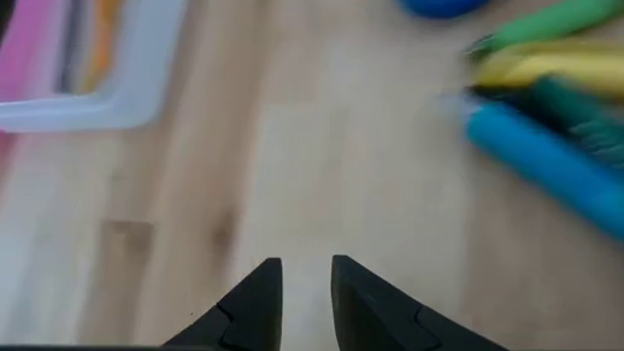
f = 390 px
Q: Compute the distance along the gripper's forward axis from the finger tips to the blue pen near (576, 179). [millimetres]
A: The blue pen near (576, 179) is 13 mm ahead.
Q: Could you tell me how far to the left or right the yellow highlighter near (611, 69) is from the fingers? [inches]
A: It comes to 3.7 in to the right.
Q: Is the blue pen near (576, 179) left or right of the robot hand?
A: Right, judging by the image.
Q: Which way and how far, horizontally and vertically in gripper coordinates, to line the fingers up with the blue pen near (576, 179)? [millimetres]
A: Move the gripper 79 mm to the right and 25 mm up.
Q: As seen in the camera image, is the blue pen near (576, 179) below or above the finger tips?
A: In the camera image, the blue pen near (576, 179) is above the finger tips.
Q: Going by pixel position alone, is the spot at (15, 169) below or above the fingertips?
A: In the picture, the spot at (15, 169) is above the fingertips.
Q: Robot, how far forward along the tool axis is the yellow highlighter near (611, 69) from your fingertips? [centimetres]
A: That'd be 2.9 cm.
